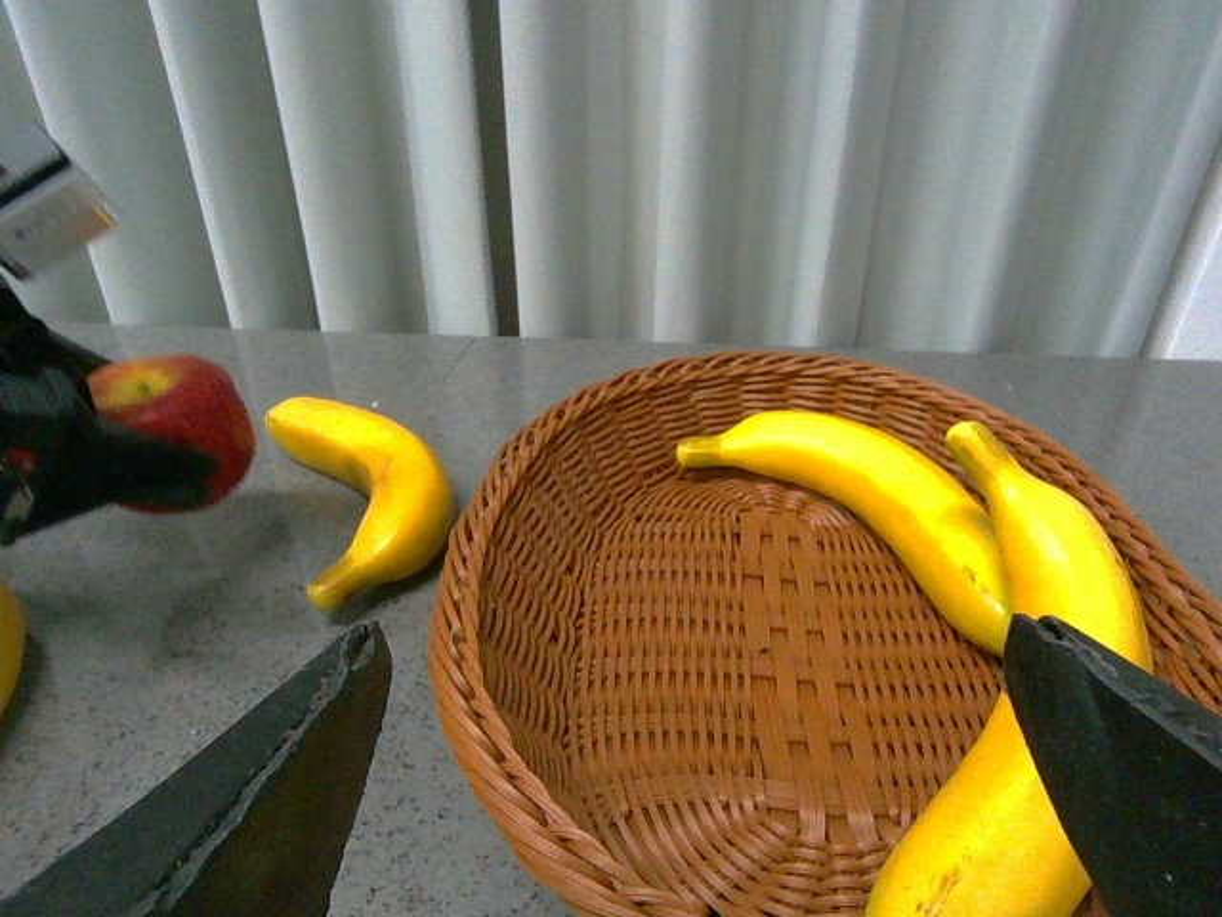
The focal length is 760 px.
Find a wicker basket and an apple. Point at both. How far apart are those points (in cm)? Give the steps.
Wicker basket: at (707, 698), depth: about 28.3 cm
Apple: at (180, 400), depth: about 30.4 cm
Offset across the image: about 23.8 cm
Depth offset = 30.4 - 28.3 = 2.1 cm
Straight-line distance = sqrt(offset across the image^2 + depth offset^2) = sqrt(23.8^2 + 2.1^2) = 23.9 cm
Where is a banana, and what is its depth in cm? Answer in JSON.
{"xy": [358, 447], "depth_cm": 39.3}
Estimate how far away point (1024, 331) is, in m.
0.626
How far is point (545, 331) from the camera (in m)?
0.641
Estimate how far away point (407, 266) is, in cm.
65.6
